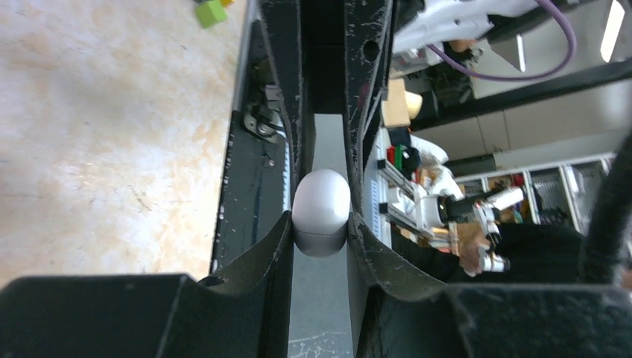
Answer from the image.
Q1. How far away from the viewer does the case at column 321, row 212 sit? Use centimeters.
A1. 12.5 centimeters

